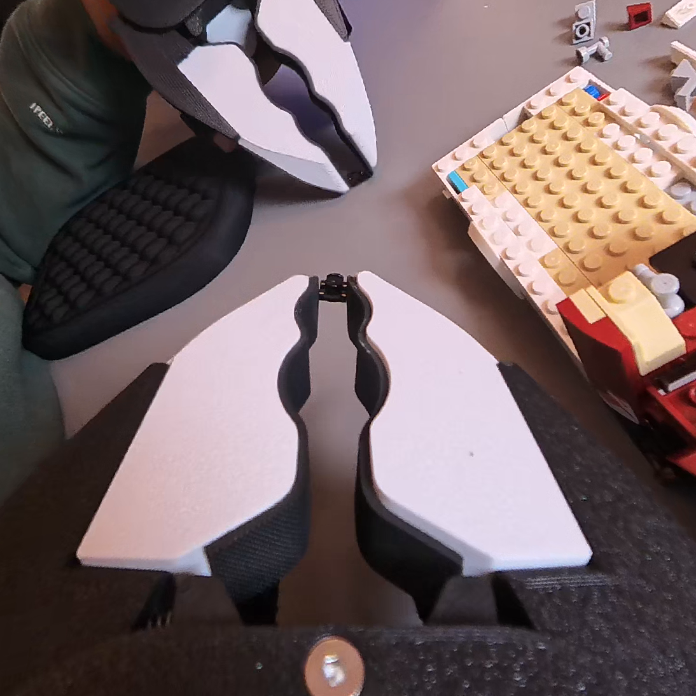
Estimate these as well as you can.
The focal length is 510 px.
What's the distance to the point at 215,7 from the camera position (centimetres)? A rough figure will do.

22

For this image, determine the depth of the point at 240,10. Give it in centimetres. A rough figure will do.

23

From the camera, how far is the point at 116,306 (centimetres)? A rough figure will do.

28

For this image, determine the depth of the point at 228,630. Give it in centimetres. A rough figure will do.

5

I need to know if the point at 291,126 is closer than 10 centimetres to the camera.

no

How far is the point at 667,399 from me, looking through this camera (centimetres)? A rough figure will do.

12

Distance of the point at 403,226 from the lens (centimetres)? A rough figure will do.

22

